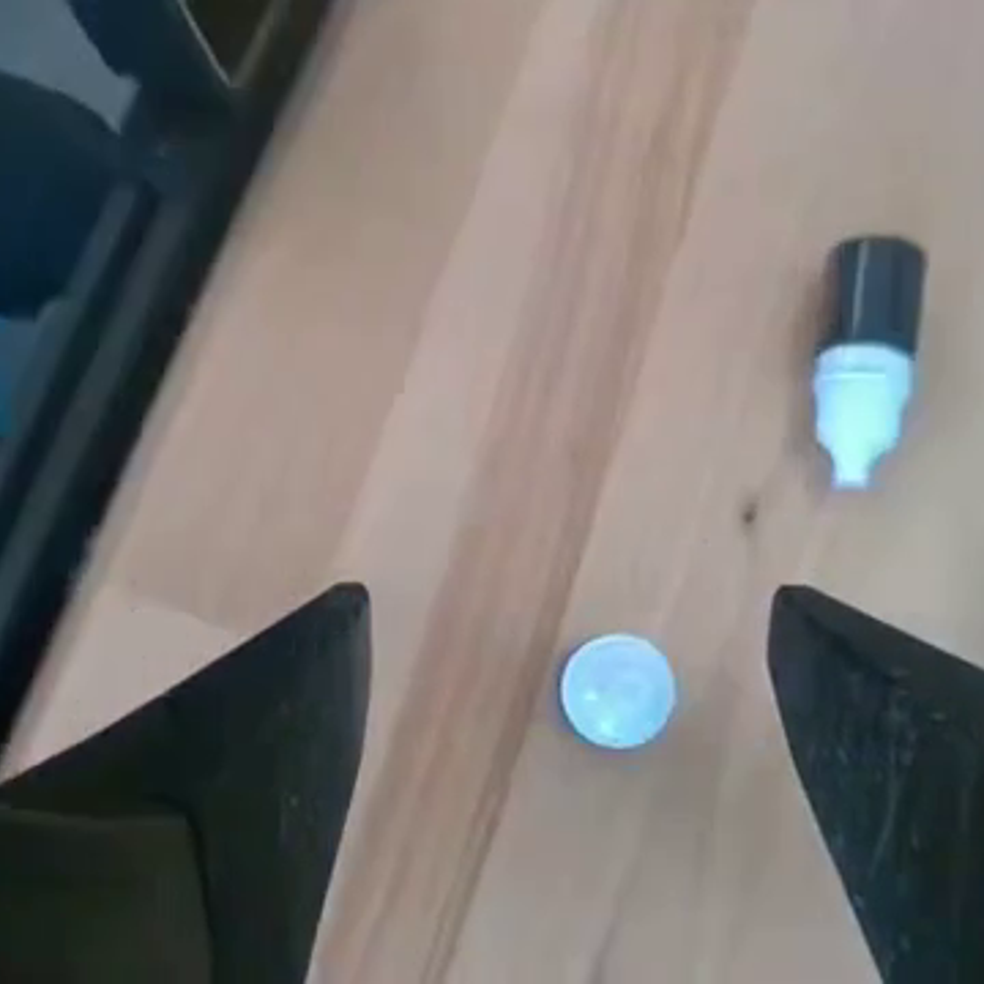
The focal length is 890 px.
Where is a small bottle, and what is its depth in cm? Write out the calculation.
Position in the image: (865, 343)
Endpoints: (850, 486), (879, 239)
Span in pixels = sqrt((879 - 850)^2 + (486 - 239)^2) = 249 px
Physical span: about 4.8 cm
Distance from the camera = focal length * physical span / span in pixels = 890 * 4.8 / 249 = 17.2 cm
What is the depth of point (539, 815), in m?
0.16
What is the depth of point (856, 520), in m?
0.17
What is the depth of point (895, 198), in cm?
19.0
